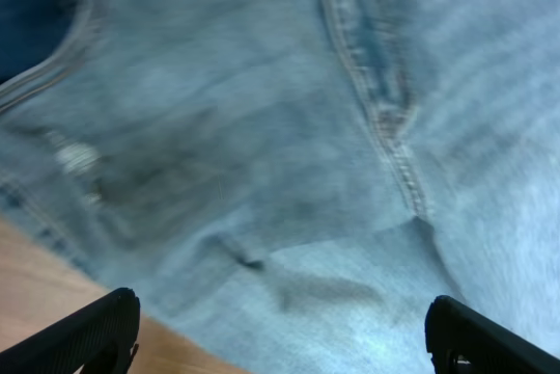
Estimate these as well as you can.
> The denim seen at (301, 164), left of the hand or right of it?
Right.
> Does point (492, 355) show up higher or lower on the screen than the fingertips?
Lower.
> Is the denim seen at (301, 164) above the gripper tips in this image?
Yes.
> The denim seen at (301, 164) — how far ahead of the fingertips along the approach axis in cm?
12.7 centimetres.
